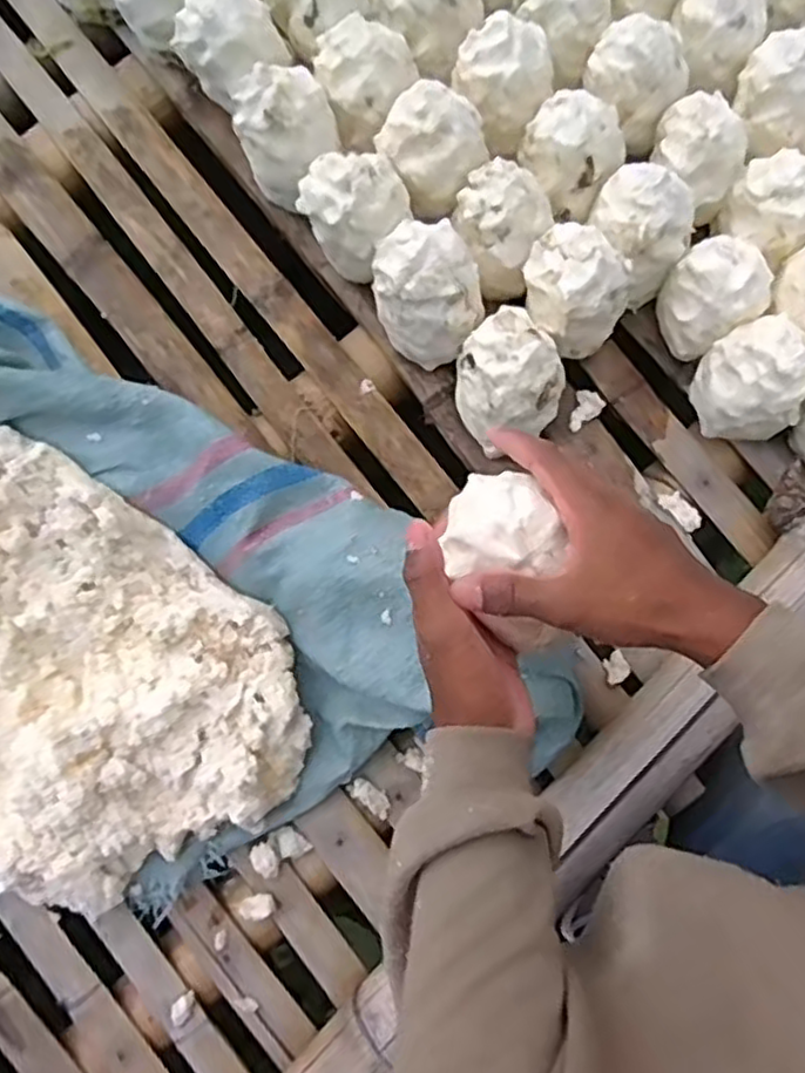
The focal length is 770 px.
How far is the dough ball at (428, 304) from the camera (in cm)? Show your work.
Endpoints: (430, 223), (429, 371)
Actual span ≈ 12.2 cm
Apparent span = √((430 - 429)² + (371 - 223)²) = 148 px
Distance from the camera = focal length · actual span / apparent span = 770 · 12.2 / 148 = 63.5 cm
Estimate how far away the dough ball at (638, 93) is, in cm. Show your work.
Endpoints: (643, 14), (635, 156)
Actual span ≈ 12.1 cm
Apparent span = √((643 - 635)² + (156 - 14)²) = 142 px
Distance from the camera = focal length · actual span / apparent span = 770 · 12.1 / 142 = 65.6 cm
